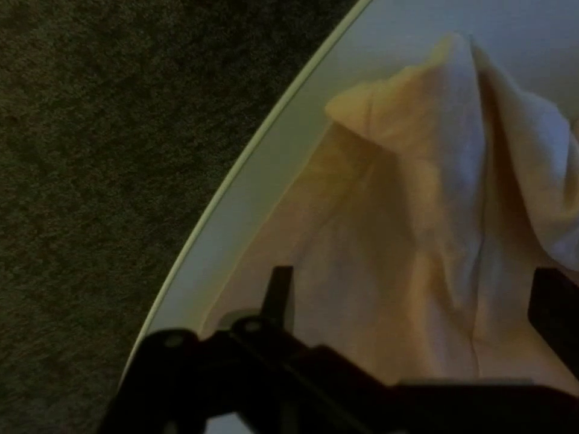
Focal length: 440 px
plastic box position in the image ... not in frame
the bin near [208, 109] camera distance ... no bin in view
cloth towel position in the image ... [442, 211]
